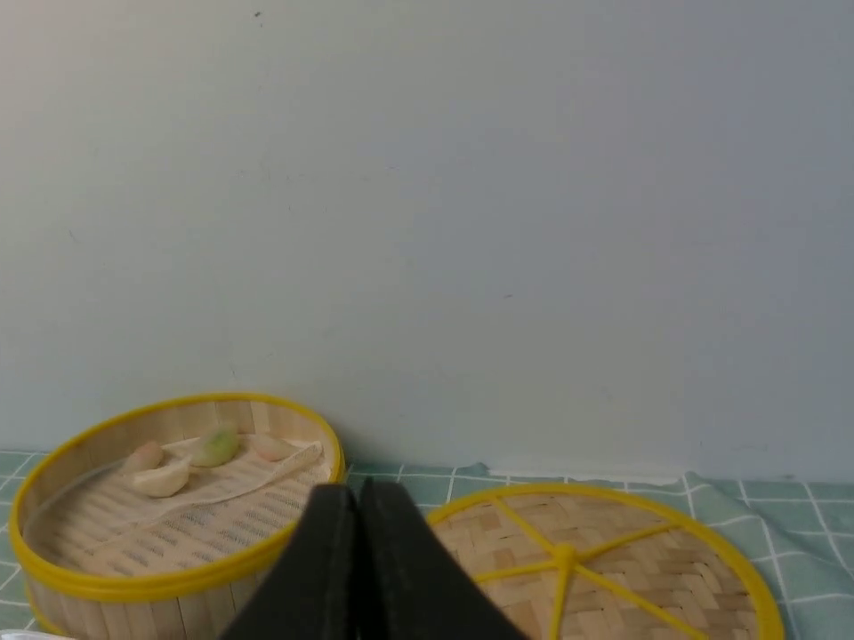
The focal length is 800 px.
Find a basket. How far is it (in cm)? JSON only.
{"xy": [118, 532], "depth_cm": 64.9}
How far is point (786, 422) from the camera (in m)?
0.625
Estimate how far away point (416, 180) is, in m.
0.619
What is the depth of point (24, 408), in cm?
84.2
